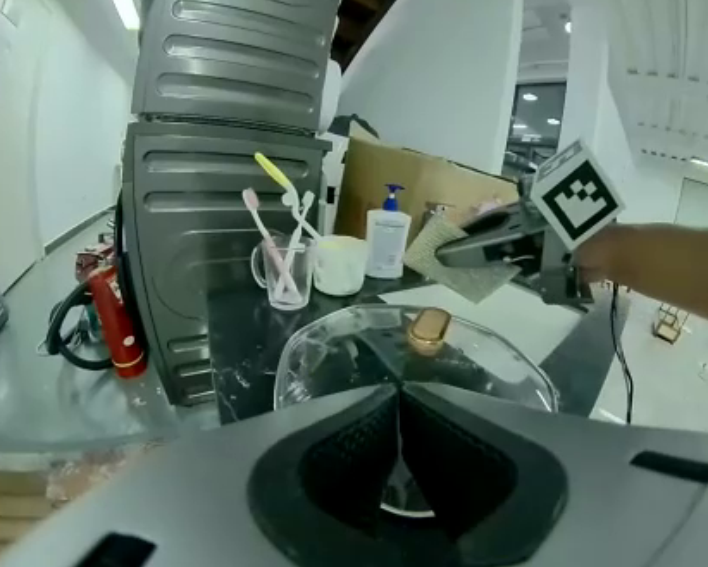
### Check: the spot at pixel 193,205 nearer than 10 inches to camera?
No.

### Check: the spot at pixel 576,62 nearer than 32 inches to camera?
No.

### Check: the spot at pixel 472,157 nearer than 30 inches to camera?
No.

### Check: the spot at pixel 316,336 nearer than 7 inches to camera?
No.

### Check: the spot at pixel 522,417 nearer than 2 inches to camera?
No.

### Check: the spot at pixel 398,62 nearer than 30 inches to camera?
No.

